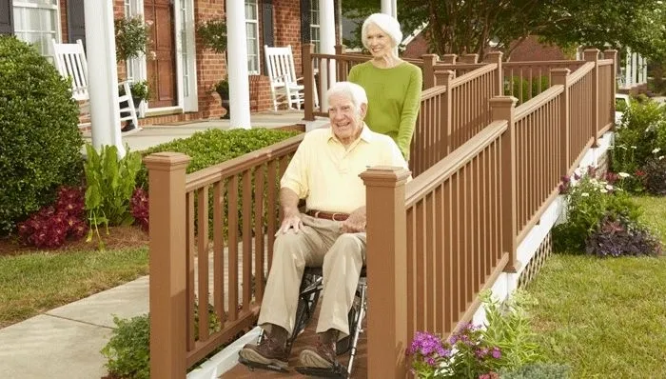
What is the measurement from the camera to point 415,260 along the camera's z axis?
372 cm

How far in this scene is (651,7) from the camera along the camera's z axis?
1816cm

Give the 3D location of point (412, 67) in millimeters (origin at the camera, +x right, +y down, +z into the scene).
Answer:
(469, -722, 5754)

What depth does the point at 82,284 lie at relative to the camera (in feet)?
20.7

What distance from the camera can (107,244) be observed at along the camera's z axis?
7523 mm

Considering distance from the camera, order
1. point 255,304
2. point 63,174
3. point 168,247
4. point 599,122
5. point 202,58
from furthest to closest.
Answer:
point 202,58
point 599,122
point 63,174
point 255,304
point 168,247

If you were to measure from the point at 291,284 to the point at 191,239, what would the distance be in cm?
50

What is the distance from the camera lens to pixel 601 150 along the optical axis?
10703 millimetres

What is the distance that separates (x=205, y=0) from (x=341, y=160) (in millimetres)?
10917

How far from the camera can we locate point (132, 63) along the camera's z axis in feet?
43.9

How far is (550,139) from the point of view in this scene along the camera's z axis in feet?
24.7

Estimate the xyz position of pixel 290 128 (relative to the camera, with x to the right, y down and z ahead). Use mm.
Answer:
(-529, -767, 12172)

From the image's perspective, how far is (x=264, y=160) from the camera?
494 centimetres

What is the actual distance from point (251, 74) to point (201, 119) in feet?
6.37

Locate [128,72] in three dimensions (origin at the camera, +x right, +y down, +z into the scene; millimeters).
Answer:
(-2777, -1586, 13258)

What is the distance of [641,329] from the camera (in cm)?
561

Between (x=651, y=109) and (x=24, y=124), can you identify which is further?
(x=651, y=109)

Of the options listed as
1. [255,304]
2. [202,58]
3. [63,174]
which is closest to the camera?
[255,304]

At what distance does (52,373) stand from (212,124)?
8.94 m

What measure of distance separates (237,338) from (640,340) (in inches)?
87.5

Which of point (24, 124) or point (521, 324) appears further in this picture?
point (24, 124)

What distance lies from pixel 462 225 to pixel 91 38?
463cm

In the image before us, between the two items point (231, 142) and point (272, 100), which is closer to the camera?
point (231, 142)
